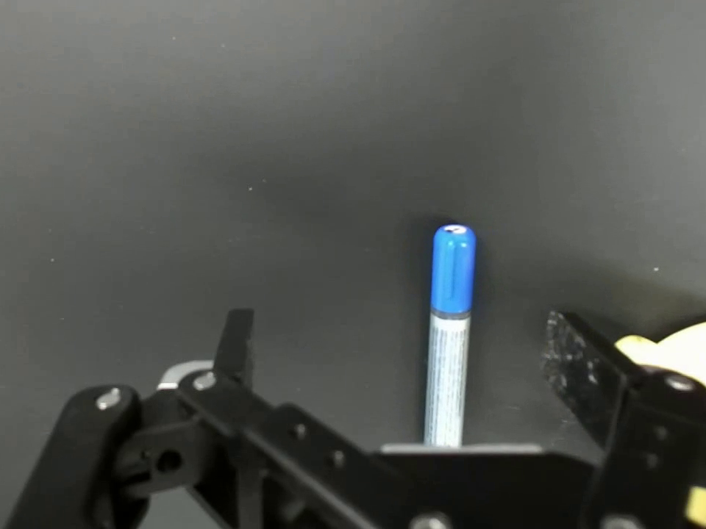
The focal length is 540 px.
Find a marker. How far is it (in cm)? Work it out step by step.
Pixel: (454, 239)
Edge pixels: (429, 334), (467, 336)
Size in pixels = √((467 - 429)² + (336 - 334)²) = 38 px
True size ≈ 1.7 cm
Depth = focal length × true size / size in pixels = 540 × 1.7 / 38 = 24.2 cm
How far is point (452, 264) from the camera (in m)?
0.233
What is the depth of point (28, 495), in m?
0.083
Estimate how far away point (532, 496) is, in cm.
8.6
